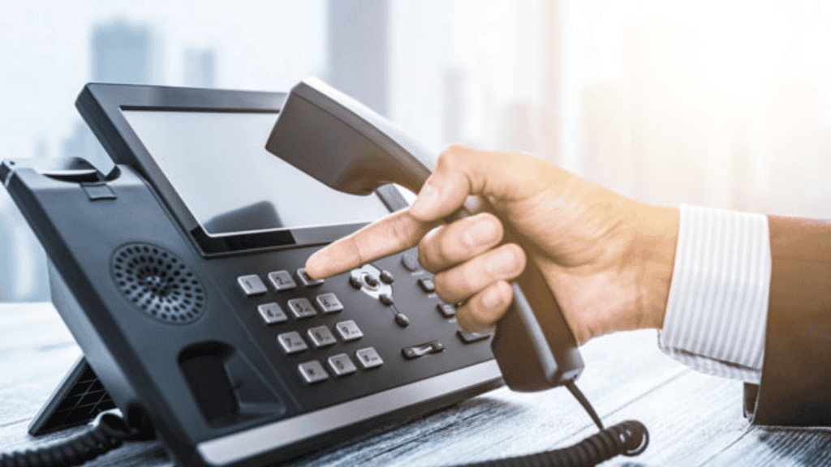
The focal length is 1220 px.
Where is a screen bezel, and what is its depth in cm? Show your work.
Pixel: (198, 100)
Opposite edges: (83, 91), (337, 237)
Size in pixels = sqrt((337 - 83)^2 + (237 - 91)^2) = 293 px
Real size ≈ 14.4 cm
Depth = focal length * real size / size in pixels = 1220 * 14.4 / 293 = 60.0 cm
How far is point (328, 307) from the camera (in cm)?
57.0
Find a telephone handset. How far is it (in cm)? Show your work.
Pixel: (408, 163)
Opposite edges: (293, 88), (578, 374)
Size in pixels = sqrt((578 - 293)^2 + (374 - 88)^2) = 404 px
Real size ≈ 20.8 cm
Depth = focal length * real size / size in pixels = 1220 * 20.8 / 404 = 62.8 cm
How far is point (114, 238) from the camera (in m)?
0.53
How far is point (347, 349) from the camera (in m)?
0.56
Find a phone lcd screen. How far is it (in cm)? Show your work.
Pixel: (239, 174)
Opposite edges: (125, 117), (374, 220)
Size in pixels = sqrt((374 - 125)^2 + (220 - 117)^2) = 269 px
Real size ≈ 13.7 cm
Depth = focal length * real size / size in pixels = 1220 * 13.7 / 269 = 62.1 cm
